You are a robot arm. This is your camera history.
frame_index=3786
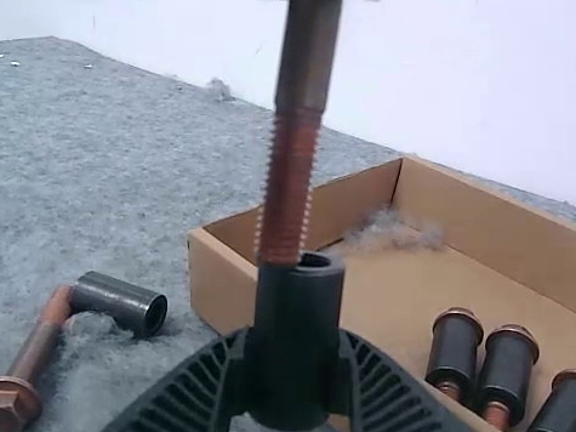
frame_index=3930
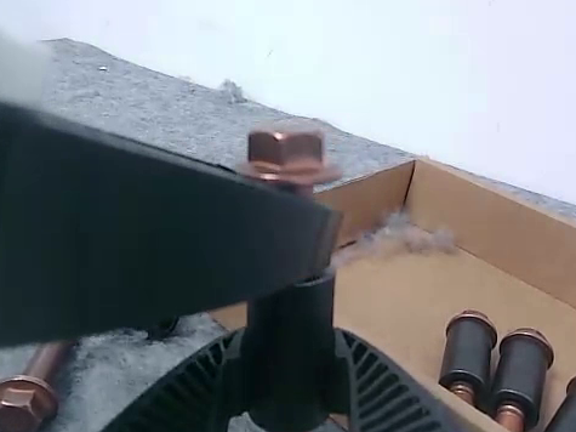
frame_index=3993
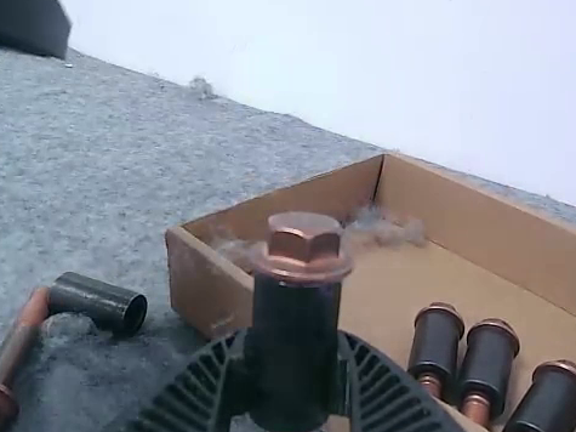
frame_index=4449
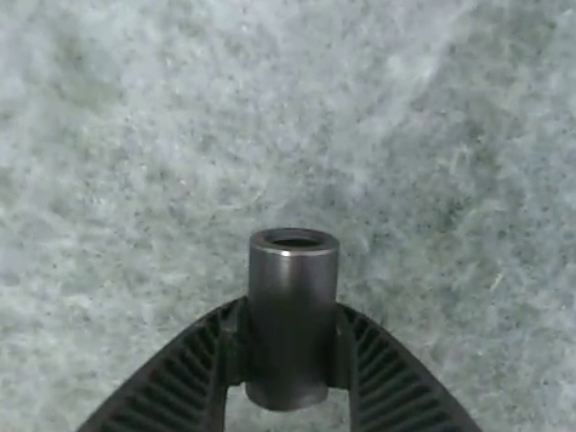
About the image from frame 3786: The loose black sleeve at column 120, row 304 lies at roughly 9.6 inches from the camera.
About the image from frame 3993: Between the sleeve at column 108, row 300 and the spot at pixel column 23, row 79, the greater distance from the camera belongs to the spot at pixel column 23, row 79.
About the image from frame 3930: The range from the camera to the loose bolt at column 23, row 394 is 7.5 inches.
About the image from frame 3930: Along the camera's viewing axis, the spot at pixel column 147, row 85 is 23.3 inches out.
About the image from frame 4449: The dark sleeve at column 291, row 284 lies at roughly 4.4 inches from the camera.
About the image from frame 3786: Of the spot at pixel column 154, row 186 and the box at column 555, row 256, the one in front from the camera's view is the box at column 555, row 256.
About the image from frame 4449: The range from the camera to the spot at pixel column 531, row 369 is 5.5 inches.
